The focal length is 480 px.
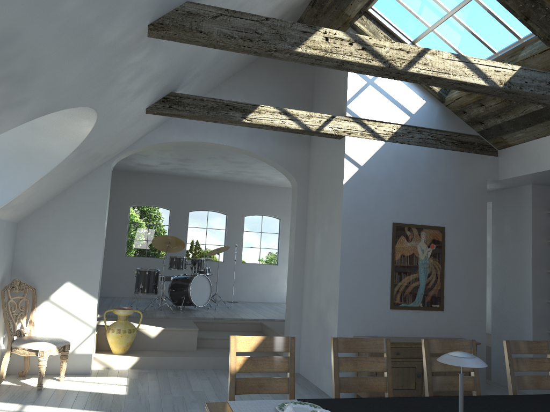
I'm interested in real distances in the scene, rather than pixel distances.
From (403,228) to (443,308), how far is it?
111 cm

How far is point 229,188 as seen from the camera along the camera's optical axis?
11.9m

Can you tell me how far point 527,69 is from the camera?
415cm

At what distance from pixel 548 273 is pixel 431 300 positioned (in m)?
1.83

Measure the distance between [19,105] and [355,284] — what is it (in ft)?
13.1

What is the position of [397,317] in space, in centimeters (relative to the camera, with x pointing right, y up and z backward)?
(147, -135, -574)

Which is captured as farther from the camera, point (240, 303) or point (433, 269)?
point (240, 303)

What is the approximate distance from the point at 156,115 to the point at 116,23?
2837 mm

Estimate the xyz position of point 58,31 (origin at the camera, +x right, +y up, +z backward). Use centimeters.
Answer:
(-118, 95, -259)

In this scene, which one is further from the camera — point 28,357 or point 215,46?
point 28,357

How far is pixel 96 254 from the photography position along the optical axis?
6090mm

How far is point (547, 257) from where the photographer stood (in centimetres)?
641

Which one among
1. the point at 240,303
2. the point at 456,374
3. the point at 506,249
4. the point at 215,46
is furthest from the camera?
the point at 240,303

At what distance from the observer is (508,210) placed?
6826mm

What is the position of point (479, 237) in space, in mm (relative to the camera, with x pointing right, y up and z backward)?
(2649, -406, -6157)

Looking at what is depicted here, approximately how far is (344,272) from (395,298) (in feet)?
2.41

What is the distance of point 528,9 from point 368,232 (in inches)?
110

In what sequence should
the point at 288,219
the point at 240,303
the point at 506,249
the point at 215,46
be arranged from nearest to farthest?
the point at 215,46 → the point at 506,249 → the point at 240,303 → the point at 288,219

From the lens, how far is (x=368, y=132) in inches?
232

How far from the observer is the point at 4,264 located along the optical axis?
17.9 ft

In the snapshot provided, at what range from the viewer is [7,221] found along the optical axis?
5.44 m

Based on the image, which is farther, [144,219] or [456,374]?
[144,219]

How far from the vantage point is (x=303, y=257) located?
269 inches
